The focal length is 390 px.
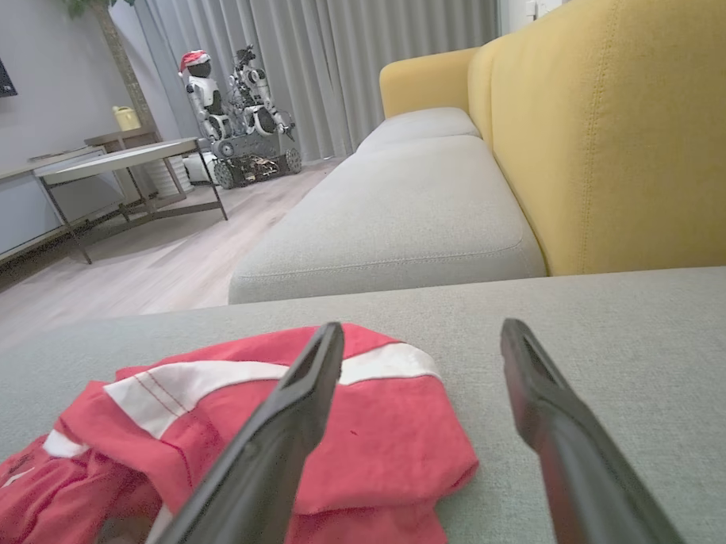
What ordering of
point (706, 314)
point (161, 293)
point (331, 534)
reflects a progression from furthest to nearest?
1. point (161, 293)
2. point (706, 314)
3. point (331, 534)

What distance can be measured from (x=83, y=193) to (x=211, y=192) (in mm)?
970

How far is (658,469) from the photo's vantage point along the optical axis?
7.47 inches

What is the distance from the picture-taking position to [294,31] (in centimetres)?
356.8

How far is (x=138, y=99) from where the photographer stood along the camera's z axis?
335.7 cm

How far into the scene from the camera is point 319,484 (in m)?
0.17

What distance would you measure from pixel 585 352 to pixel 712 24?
402 mm

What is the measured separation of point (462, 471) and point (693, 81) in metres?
0.50

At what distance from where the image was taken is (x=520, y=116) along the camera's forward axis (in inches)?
32.46

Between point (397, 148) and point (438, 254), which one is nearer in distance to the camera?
point (438, 254)

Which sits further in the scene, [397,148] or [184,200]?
[184,200]

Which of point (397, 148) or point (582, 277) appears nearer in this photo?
point (582, 277)

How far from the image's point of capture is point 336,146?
394.2cm

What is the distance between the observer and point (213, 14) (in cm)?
365.2

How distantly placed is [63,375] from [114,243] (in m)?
2.35

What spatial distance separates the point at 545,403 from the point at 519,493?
0.17m

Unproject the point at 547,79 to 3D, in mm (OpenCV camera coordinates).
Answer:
(290, -305, 601)

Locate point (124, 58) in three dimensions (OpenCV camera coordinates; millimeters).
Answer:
(-1806, -1630, 3295)

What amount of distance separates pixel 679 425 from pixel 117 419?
308 mm

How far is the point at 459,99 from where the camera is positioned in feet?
8.71

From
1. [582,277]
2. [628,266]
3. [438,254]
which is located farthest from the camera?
[438,254]

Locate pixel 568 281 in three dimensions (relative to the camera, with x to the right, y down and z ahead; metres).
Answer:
(0.227, 0.010, 0.406)

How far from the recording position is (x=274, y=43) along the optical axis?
3647 mm
